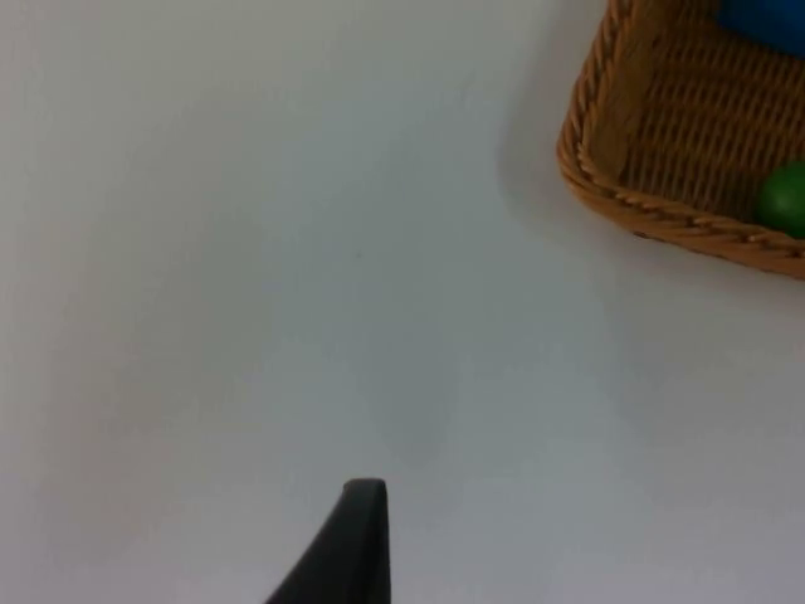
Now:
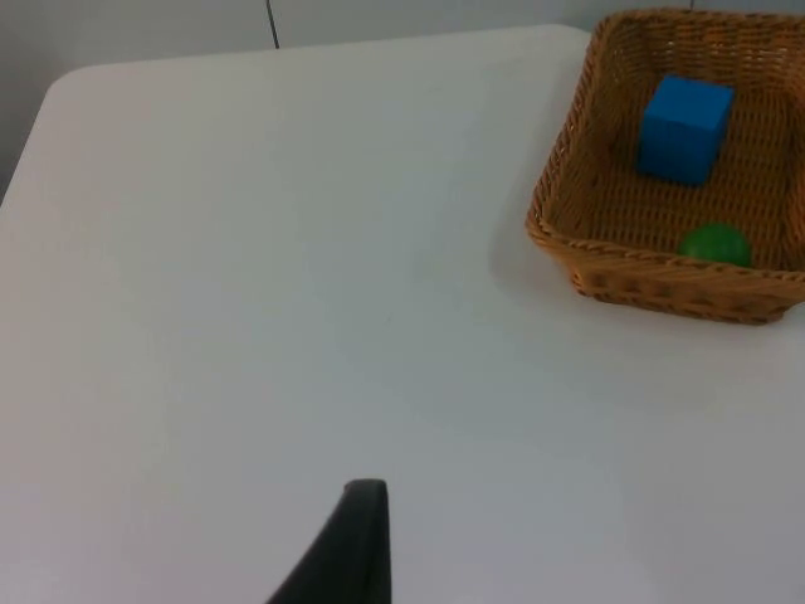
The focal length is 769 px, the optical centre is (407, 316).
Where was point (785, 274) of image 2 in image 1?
out of view
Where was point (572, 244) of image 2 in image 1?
[622, 198]
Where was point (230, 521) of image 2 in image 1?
[169, 536]
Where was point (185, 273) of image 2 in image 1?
[88, 158]
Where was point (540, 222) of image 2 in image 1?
[578, 153]
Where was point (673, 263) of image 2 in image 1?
[758, 242]
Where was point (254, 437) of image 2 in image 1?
[193, 420]
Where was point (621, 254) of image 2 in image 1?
[688, 221]
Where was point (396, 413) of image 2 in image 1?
[371, 394]
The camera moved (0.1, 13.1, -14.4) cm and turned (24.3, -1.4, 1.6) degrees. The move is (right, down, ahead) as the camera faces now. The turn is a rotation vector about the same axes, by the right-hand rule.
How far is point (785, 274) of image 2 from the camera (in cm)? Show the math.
Match in image 1: out of view, so can't triangulate
Estimated depth ~ 43.5 cm
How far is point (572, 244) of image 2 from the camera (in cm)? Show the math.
Match in image 1: (622, 198)
Lens distortion: small
Without the rotation = (622, 198) rotated by (-24.3, 1.4, -1.6) degrees = (649, 524)
Parallax in y = 524 - 244 = 280 px
Pixels from centre = 524 - 316 = 208 px
Depth = (focal length * move down - pixels from centre * move ahead) / parallax = (769 * 13.1 - 208 * (-14.4)) / 280 = (10073.9 - (-2995.2)) / 280 = 13069.1 / 280 = 46.7 cm
